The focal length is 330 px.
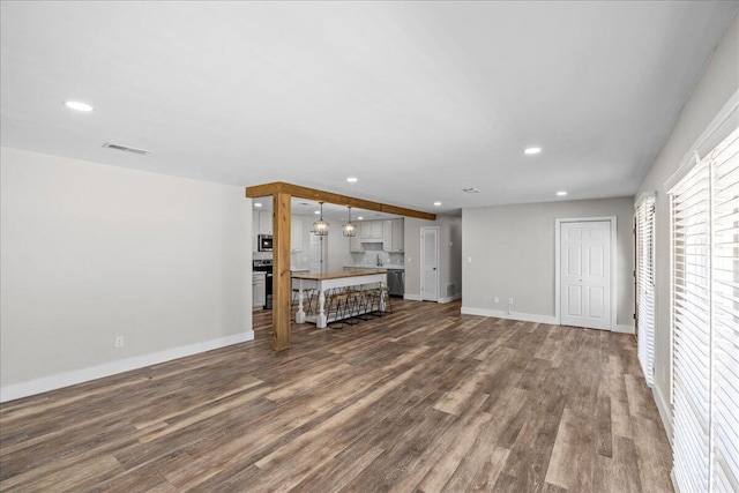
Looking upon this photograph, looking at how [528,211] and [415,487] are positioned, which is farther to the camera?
[528,211]

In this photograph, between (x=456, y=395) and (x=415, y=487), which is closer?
(x=415, y=487)

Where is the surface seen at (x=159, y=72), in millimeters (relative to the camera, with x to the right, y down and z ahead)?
(-1139, -948, 1800)

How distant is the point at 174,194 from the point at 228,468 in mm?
3491

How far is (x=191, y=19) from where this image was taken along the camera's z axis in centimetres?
137

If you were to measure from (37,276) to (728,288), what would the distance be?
544 centimetres

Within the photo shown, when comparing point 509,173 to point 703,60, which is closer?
point 703,60

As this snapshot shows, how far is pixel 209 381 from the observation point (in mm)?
3645

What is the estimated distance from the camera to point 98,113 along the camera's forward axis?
2365mm

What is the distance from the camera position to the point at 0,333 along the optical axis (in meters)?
3.14

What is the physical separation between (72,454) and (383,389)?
8.24 ft

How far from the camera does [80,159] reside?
359 cm

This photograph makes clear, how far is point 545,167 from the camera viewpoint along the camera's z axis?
12.5 ft

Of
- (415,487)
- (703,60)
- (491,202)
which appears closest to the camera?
(703,60)

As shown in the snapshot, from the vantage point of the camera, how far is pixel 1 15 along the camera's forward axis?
1.36m

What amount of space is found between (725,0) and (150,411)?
443 cm

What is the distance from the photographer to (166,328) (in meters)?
4.32

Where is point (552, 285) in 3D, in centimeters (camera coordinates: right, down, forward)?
(356, 76, 645)

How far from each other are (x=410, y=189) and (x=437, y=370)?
275 cm

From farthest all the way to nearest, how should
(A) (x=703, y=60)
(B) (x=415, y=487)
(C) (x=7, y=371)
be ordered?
1. (C) (x=7, y=371)
2. (B) (x=415, y=487)
3. (A) (x=703, y=60)

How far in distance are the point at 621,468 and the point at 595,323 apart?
4505mm

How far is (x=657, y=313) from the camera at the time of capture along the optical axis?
308 centimetres

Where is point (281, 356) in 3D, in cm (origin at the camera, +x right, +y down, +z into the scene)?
(-120, 149, 450)
